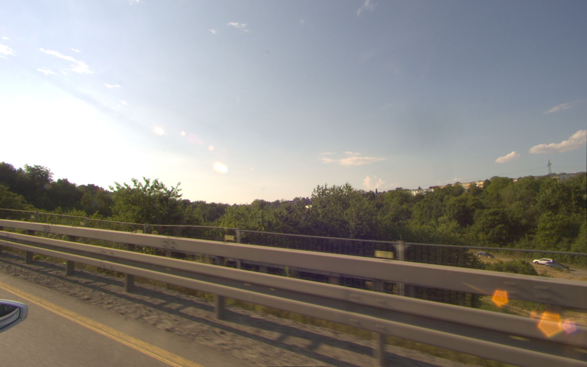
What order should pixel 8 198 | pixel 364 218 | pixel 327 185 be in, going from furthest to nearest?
pixel 8 198 → pixel 327 185 → pixel 364 218

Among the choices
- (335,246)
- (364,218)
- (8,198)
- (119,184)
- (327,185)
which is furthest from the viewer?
(8,198)

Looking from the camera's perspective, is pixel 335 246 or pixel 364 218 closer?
pixel 335 246

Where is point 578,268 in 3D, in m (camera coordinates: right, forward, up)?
(72.50, 76.41, -19.48)

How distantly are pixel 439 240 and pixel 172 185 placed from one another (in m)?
26.6

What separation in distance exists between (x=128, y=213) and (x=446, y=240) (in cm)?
2955

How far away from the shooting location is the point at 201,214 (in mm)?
21169

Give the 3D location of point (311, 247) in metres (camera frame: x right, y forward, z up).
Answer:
(1.39, 23.72, -4.44)

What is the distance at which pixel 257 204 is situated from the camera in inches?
1228

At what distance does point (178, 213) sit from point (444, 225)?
26169 mm

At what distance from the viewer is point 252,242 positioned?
73.6ft

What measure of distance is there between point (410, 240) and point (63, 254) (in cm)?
2938

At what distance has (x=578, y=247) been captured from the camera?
78.2 metres

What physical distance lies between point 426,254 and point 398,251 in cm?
404

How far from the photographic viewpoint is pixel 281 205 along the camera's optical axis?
25370 mm

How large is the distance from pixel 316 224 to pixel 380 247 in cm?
671

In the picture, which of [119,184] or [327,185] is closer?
[119,184]

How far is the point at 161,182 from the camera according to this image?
2210 cm

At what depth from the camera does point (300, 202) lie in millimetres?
26048

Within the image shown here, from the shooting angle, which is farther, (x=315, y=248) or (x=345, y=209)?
(x=345, y=209)

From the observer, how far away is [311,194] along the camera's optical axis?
34358 millimetres

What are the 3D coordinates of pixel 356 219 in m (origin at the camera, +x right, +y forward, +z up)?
(5.87, 28.17, -2.78)

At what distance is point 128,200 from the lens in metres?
20.4
